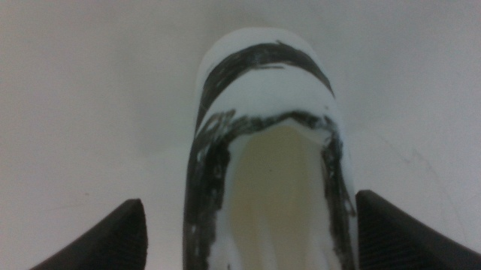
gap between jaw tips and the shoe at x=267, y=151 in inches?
Roughly 1.6 inches.

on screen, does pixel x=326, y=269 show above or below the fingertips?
Below.

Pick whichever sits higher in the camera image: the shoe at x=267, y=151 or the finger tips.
The shoe at x=267, y=151.

